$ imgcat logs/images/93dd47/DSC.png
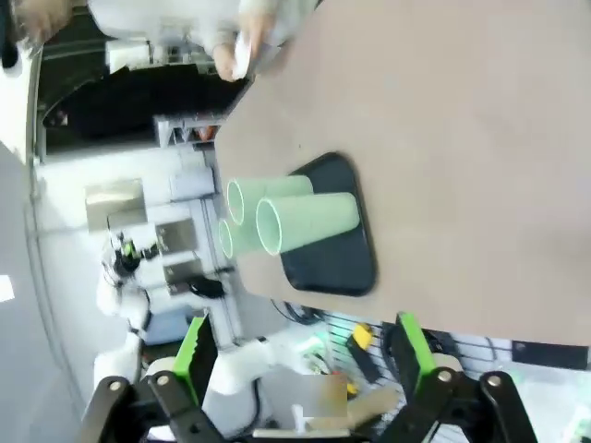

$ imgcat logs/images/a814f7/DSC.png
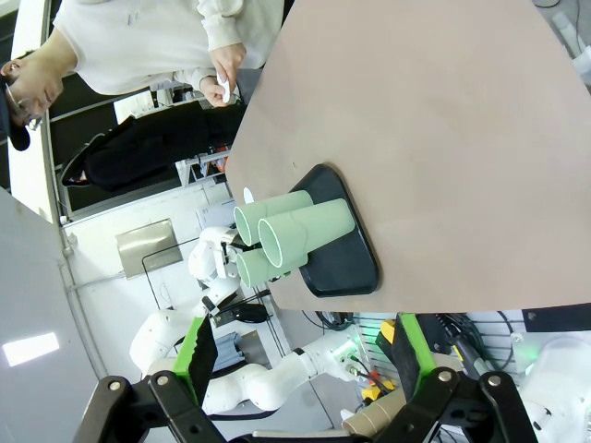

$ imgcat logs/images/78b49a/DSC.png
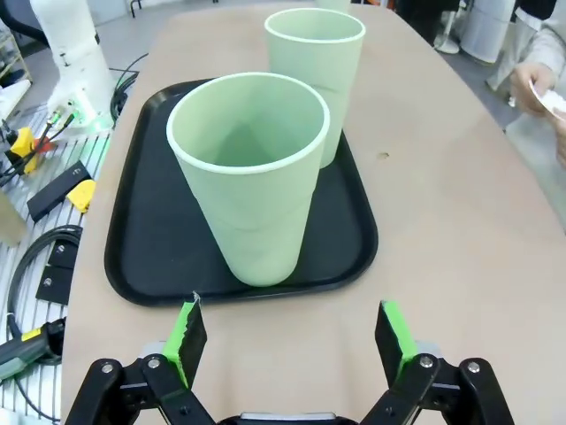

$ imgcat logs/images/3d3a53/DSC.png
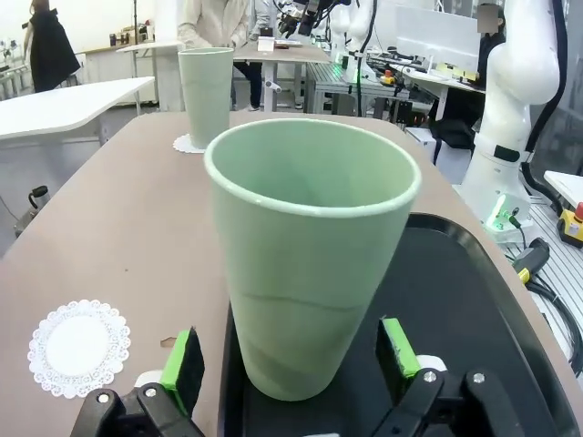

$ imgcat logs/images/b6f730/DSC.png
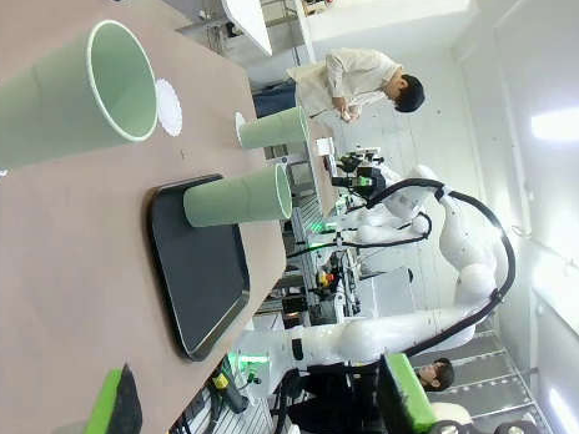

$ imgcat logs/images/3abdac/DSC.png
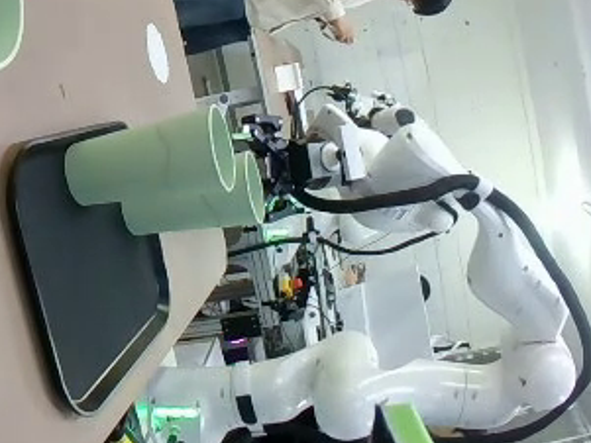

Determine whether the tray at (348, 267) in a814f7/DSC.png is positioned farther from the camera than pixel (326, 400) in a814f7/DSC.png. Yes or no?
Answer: No.
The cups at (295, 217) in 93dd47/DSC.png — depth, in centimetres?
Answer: Looks like 49 centimeters.
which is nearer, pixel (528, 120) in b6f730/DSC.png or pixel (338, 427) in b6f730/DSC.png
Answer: That would be pixel (338, 427) in b6f730/DSC.png.
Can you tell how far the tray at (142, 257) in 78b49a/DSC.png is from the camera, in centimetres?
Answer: Close to 29 centimeters.
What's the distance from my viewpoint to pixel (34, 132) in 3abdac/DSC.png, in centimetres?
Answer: Somewhere near 63 centimeters.
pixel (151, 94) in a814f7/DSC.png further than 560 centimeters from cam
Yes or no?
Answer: No.
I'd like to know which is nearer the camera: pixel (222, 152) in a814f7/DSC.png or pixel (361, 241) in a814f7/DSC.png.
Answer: The closer one is pixel (361, 241) in a814f7/DSC.png.
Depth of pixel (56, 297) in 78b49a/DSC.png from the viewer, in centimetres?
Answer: It's 40 centimeters away.
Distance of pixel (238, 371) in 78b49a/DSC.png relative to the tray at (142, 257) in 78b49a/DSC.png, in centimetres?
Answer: About 14 centimeters apart.
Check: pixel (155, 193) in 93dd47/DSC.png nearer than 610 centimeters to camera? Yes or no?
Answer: Yes.
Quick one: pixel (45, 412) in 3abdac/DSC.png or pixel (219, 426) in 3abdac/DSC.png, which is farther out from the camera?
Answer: The more distant is pixel (219, 426) in 3abdac/DSC.png.
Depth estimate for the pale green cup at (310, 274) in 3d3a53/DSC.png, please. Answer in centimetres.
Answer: Close to 11 centimeters.
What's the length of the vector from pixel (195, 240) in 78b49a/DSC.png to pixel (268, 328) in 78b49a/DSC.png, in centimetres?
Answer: They're about 11 centimeters apart.
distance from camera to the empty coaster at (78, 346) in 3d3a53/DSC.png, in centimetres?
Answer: The depth is 21 centimeters.
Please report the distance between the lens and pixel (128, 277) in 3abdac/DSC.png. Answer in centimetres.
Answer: Pixel (128, 277) in 3abdac/DSC.png sits about 80 centimeters away.
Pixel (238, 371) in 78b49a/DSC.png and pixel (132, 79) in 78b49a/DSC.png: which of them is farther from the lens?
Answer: pixel (132, 79) in 78b49a/DSC.png
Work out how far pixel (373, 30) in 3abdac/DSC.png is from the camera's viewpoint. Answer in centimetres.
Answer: The camera is 518 centimeters from pixel (373, 30) in 3abdac/DSC.png.
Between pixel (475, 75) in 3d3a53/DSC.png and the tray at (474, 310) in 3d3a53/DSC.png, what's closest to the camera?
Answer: Pretty sure it's the tray at (474, 310) in 3d3a53/DSC.png.
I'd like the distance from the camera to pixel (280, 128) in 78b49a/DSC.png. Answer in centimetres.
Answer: It's about 21 centimeters away.
